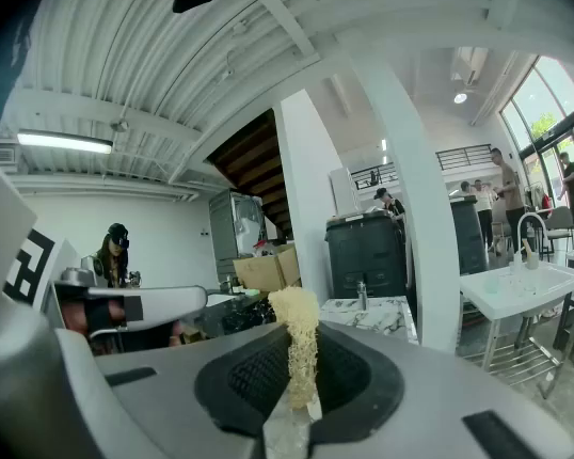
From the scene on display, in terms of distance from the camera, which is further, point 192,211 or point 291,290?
point 192,211

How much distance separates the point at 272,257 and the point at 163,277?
2.628 metres

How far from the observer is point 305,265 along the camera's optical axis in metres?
1.270

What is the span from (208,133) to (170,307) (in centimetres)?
221.1

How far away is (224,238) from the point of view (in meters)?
1.930

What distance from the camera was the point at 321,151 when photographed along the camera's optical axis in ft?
7.759

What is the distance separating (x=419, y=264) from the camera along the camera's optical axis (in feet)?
2.131

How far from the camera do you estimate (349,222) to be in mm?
1158

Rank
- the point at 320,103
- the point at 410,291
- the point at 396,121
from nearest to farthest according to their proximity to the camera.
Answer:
the point at 396,121 → the point at 410,291 → the point at 320,103

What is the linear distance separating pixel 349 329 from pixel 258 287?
4.244 ft

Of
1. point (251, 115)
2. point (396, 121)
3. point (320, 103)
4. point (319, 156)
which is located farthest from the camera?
point (320, 103)

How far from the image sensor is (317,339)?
0.287ft

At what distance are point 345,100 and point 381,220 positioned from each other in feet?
10.602

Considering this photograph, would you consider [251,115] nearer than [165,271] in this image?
Yes

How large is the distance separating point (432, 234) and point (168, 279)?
142.93 inches

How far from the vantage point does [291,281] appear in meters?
1.185

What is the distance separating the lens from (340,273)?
118.5cm

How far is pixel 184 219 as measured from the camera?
3.127 metres

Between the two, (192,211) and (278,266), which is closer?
(278,266)

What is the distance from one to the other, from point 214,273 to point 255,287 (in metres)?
2.535

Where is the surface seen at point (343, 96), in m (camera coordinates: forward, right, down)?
(2.675, 1.064, -2.731)

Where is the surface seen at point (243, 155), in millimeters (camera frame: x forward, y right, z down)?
(2313, -657, -1113)

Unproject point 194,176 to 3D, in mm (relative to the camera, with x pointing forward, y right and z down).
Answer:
(2743, -1697, -979)
